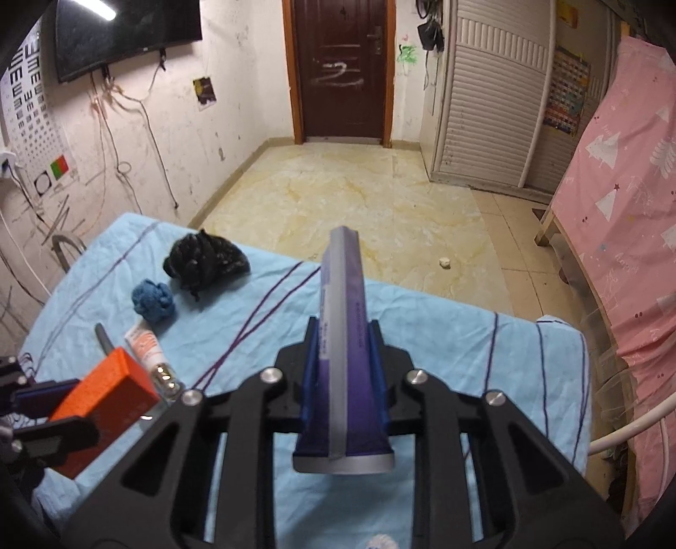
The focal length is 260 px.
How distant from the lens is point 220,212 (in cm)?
158.2

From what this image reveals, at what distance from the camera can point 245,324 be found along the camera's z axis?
0.566ft

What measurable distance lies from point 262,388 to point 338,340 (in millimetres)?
37

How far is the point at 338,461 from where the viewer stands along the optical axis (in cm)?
7.1

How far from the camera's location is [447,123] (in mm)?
1422

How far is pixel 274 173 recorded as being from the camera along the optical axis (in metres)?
1.90

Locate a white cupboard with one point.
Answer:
(490,97)

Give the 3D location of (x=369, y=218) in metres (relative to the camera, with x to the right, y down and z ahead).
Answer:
(0.154, -0.273, 1.477)

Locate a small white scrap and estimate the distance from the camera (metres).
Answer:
(444,262), 1.228 metres

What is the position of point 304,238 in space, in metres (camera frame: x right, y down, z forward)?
(-0.204, -0.148, 1.378)

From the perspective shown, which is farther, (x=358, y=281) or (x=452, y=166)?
(x=452, y=166)

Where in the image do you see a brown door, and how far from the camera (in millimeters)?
(340,71), 1775 millimeters

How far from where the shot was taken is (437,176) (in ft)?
5.69

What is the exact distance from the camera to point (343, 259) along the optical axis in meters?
0.12

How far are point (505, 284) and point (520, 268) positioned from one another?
0.624 ft

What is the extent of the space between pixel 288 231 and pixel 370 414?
1.40 meters

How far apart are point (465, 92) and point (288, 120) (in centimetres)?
160.1

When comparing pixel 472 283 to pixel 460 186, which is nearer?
pixel 472 283

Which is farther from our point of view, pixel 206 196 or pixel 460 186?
pixel 460 186

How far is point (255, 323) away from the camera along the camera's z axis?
0.17 metres
